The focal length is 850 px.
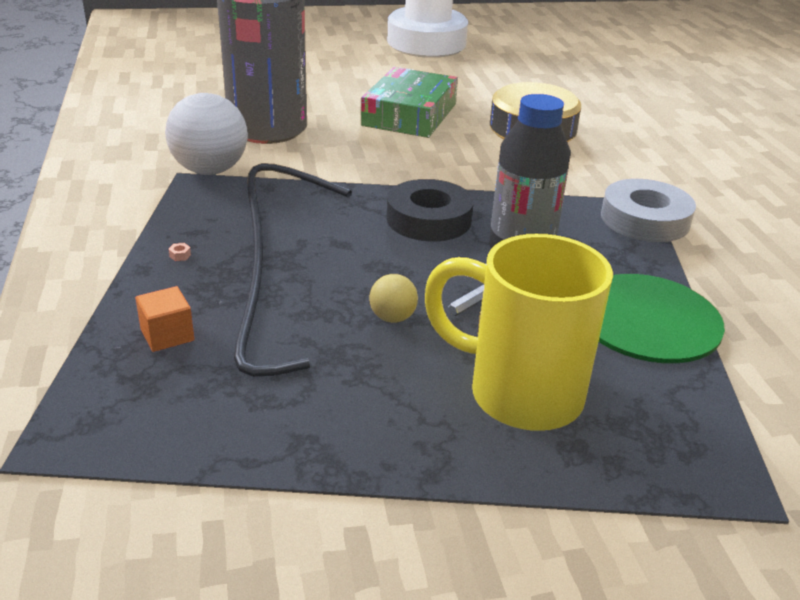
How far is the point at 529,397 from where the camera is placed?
0.464m

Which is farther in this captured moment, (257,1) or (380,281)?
(257,1)

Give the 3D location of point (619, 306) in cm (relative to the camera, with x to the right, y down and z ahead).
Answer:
(14.8, 0.4, 57.5)

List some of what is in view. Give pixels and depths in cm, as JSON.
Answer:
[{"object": "ball", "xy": [206, 134], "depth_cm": 67.5}]

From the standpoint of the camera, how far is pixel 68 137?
2.542 feet

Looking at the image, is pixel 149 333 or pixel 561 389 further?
pixel 149 333

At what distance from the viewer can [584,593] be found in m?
0.392

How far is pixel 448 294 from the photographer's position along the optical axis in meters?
0.586

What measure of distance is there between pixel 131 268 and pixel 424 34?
1.704 feet

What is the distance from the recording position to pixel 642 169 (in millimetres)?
768

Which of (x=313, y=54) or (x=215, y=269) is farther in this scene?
(x=313, y=54)

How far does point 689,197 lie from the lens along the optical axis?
67.9cm

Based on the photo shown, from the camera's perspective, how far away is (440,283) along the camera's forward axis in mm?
487

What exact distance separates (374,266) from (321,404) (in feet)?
0.498

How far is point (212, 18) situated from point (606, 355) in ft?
2.523

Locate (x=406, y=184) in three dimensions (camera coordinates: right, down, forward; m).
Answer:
(0.005, -0.092, 0.678)

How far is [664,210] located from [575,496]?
302mm

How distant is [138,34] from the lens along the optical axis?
1.021 metres
